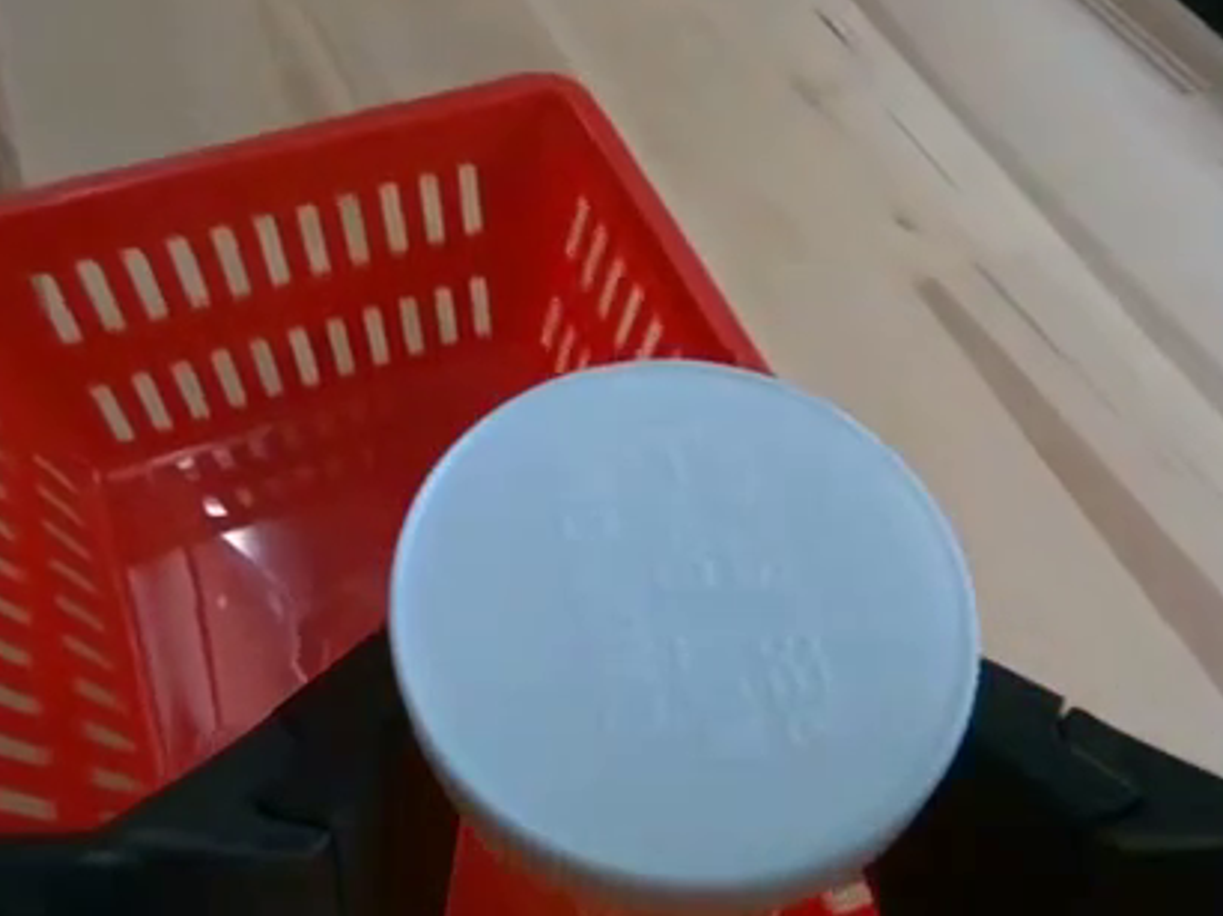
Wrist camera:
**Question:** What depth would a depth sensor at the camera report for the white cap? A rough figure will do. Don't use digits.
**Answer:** Seven centimetres

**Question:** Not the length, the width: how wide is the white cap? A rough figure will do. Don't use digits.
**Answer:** Four centimetres

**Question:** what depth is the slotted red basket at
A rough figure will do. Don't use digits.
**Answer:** Seventeen centimetres

